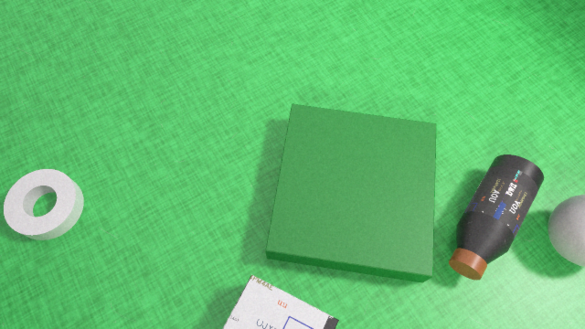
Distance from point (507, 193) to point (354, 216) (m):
0.141 m
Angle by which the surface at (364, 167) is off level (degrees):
0°
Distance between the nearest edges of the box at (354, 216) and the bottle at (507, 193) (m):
0.017 m
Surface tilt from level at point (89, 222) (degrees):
0°
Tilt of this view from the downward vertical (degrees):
24°
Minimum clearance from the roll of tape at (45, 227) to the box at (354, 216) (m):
0.190 m
